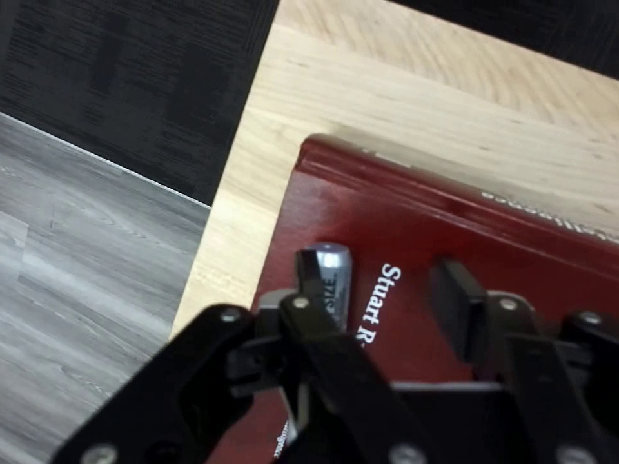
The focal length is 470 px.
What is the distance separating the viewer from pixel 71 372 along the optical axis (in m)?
1.411

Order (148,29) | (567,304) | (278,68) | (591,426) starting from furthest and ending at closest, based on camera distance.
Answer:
(148,29)
(278,68)
(567,304)
(591,426)

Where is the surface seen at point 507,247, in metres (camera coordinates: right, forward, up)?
(0.076, 0.185, -0.006)

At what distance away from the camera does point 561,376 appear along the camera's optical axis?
92 mm

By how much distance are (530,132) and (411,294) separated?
89mm

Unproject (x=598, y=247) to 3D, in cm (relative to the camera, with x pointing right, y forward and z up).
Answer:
(10.7, 18.1, -0.6)

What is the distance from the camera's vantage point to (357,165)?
193 millimetres

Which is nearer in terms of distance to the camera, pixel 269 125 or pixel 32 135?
pixel 269 125

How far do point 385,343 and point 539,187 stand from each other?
0.317ft

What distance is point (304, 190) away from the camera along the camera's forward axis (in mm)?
197

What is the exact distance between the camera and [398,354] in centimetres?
20.3

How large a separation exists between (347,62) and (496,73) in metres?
0.065

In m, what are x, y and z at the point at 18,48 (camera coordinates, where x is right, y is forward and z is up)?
(-0.768, 1.219, 0.486)

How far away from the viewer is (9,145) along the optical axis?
1.295 meters

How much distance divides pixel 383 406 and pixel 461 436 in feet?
0.054

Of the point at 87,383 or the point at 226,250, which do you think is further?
the point at 87,383

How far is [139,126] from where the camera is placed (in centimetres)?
119.4

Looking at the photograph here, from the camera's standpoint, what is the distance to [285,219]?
20.1cm

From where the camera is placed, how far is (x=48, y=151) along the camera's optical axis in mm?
1272

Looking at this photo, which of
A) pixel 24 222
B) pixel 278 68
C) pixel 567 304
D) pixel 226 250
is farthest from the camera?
pixel 24 222

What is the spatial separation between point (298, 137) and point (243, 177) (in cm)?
3.5

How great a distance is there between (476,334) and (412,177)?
3.02 inches

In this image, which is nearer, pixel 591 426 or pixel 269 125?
pixel 591 426
